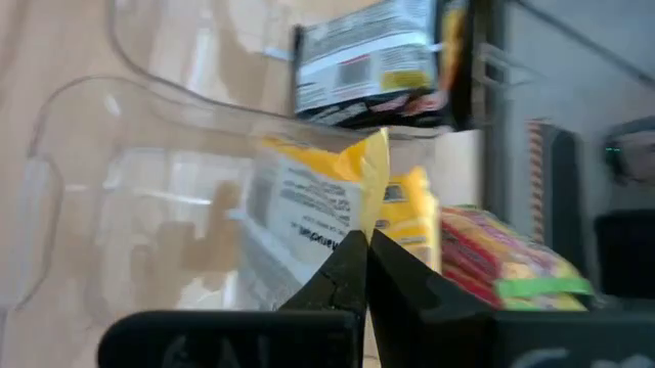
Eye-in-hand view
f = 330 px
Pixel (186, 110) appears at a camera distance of 29 cm.
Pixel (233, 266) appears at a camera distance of 29 cm.
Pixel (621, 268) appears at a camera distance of 186 cm.
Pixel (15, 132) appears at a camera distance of 24 cm.
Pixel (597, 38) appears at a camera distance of 231 cm.
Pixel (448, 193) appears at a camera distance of 41 cm.
